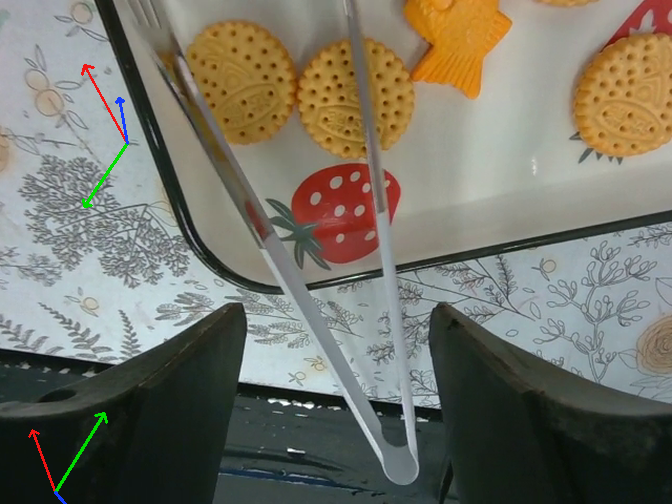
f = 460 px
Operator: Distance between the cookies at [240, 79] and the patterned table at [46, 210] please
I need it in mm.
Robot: approximately 121 mm
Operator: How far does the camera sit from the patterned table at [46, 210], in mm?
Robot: approximately 222 mm
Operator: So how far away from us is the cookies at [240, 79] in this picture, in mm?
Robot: approximately 184 mm
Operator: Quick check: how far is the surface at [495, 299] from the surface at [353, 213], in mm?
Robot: approximately 89 mm
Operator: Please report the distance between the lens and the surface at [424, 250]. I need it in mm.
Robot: approximately 225 mm
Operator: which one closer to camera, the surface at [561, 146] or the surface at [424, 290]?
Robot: the surface at [561, 146]
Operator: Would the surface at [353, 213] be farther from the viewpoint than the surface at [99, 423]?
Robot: yes
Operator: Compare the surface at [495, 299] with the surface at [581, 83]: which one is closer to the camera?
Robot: the surface at [581, 83]
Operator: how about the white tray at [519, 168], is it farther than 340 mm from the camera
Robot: no
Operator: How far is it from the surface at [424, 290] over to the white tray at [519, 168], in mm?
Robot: approximately 75 mm
